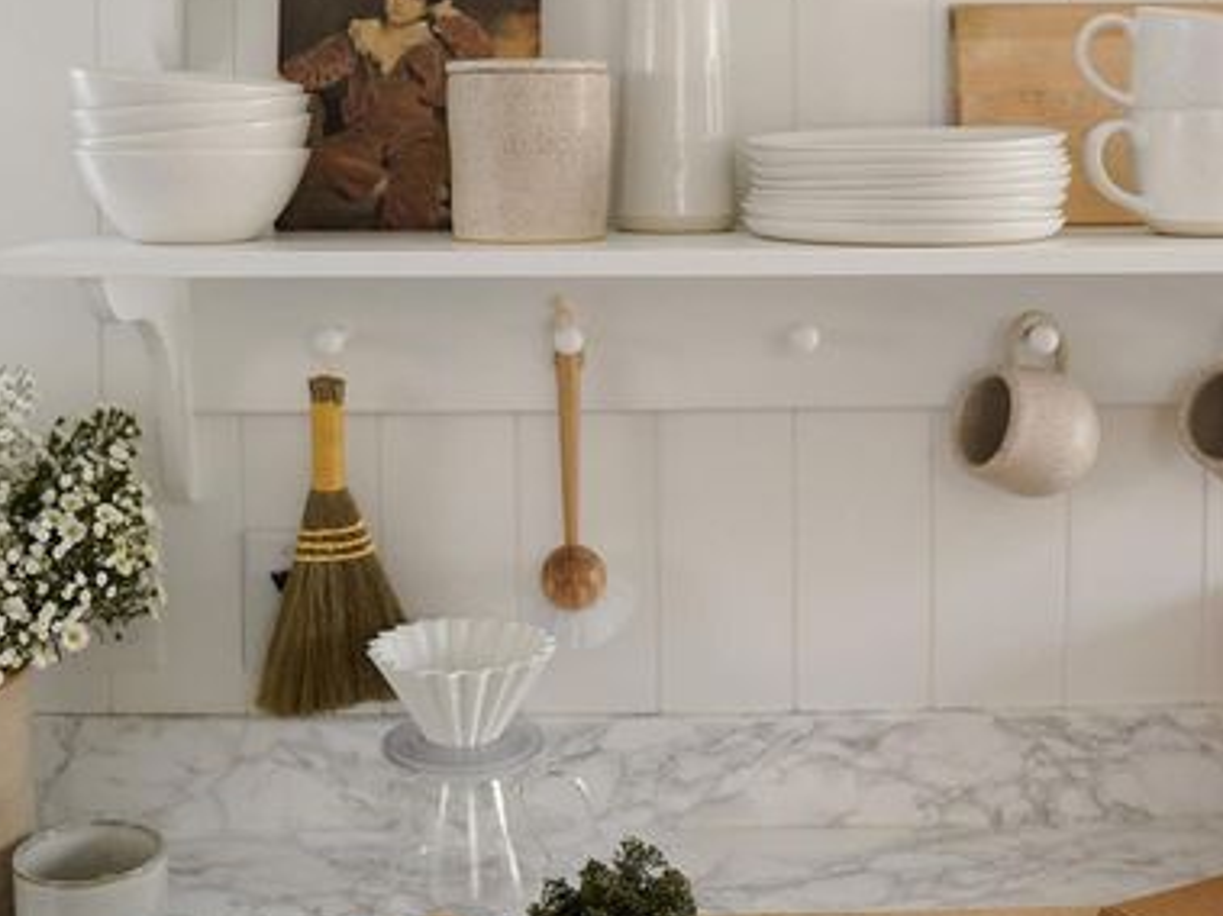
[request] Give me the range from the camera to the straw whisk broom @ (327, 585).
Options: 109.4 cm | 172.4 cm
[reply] 172.4 cm
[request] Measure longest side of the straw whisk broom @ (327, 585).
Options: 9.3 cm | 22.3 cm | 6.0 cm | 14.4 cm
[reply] 22.3 cm
